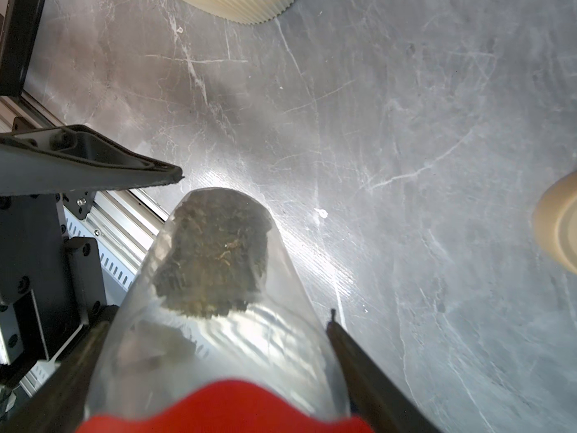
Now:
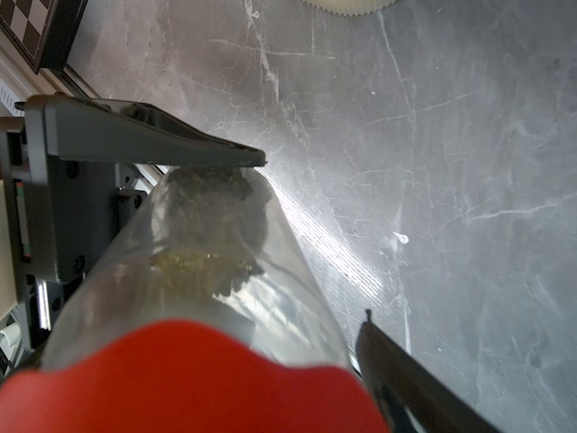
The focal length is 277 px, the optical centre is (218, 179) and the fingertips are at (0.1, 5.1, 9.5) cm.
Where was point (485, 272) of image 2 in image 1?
[390, 233]
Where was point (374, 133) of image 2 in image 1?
[286, 123]
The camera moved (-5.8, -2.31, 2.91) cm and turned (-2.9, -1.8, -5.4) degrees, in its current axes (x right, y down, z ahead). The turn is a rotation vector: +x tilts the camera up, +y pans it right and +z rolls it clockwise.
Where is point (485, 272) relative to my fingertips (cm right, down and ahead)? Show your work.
Match in image 1: (390, 233)
Lens distortion: small
With the camera's turn undone = (390, 233) rotated by (2.9, 1.8, 5.4) degrees = (395, 236)
Disparity in x = 395 − 485 = -90 px
Pixels from centre = 395 − 218 = 177 px
Depth = (focal length × move right − pixels from centre × move ahead) / disparity = (277 × (-5.8) − 177 × 2.91) / (-90) = (-1606.6 − 515.07) / (-90) = -2121.67 / (-90) = 23.6 cm
Right of the camera ≈ 22.8 cm
Down from the camera ≈ 7.4 cm
From the fingertips = (right, down, depth) − fingertips = (22.8, 7.4, 23.6) − (0.1, 5.1, 9.5) = (22.7, 2.3, 14.1) cm
Between the fingers? no
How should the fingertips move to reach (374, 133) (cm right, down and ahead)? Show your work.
Match in image 1: (286, 123)
Lens distortion: small
With the camera's turn undone = (286, 123) rotated by (2.9, 1.8, 5.4) degrees = (302, 115)
Disparity in x = 302 − 374 = -72 px
Pixels from centre = 302 − 218 = 84 px
Depth = (focal length × move right − pixels from centre × move ahead) / disparity = (277 × (-5.8) − 84 × 2.91) / (-72) = (-1606.6 − 244.44) / (-72) = -1851.04 / (-72) = 25.7 cm
Right of the camera ≈ 14.4 cm
Down from the camera ≈ -4.0 cm
From the fingertips = (right, down, depth) − fingertips = (14.4, -4.0, 25.7) − (0.1, 5.1, 9.5) = (14.3, -9.1, 16.2) cm
Between the fingers? no
